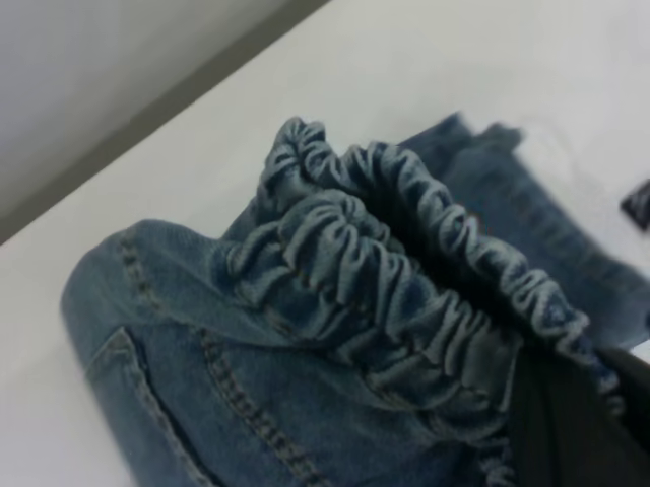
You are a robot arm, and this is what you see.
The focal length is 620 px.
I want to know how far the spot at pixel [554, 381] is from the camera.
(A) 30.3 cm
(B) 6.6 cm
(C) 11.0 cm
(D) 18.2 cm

C

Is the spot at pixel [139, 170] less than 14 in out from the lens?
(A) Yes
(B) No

B

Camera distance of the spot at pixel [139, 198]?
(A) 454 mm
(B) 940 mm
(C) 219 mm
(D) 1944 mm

A

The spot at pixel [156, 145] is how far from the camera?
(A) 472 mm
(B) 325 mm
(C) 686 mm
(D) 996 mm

A

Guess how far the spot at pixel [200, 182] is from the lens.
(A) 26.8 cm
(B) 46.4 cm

B

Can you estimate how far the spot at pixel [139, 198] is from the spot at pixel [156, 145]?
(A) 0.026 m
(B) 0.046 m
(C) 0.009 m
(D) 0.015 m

B

